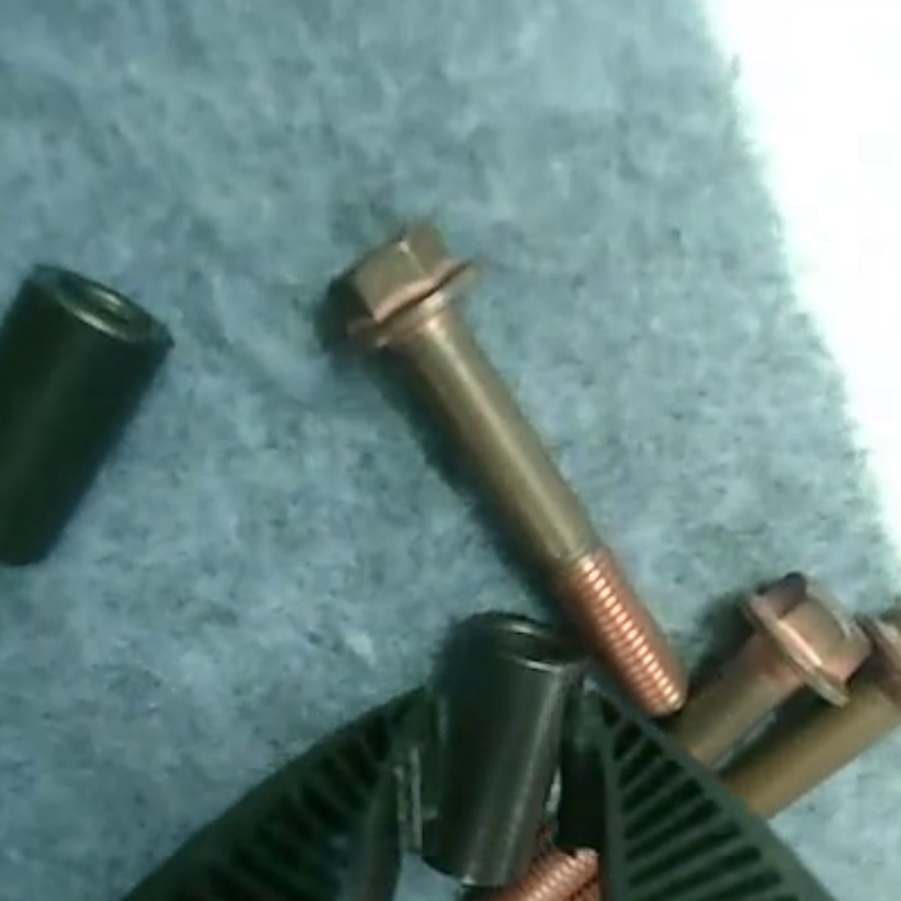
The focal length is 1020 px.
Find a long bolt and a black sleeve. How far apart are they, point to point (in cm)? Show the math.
Long bolt: pixel (497, 464), depth ≈ 13.1 cm
Black sleeve: pixel (497, 780), depth ≈ 13.5 cm
Difference in the image plane ≈ 4.2 cm
Depth difference = 13.5 − 13.1 = 0.4 cm
Distance = √(difference in the image plane² + depth difference²) = √(4.2² + 0.4²) = 4.2 cm
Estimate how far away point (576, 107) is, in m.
0.129
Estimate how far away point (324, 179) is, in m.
0.129
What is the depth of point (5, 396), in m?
0.119
